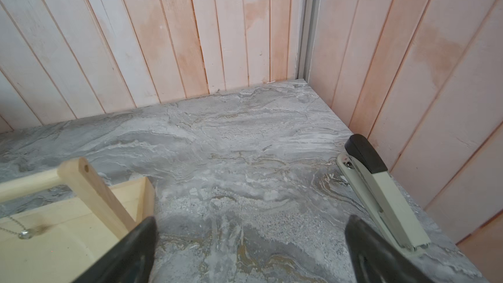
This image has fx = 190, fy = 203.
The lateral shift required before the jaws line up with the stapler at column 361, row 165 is 16.1 cm to the right.
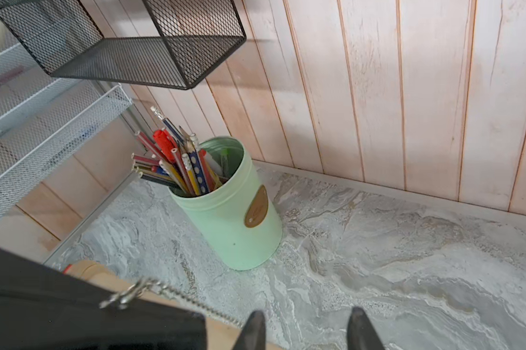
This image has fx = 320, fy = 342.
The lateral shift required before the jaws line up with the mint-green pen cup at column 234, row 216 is 9.7 cm to the left.
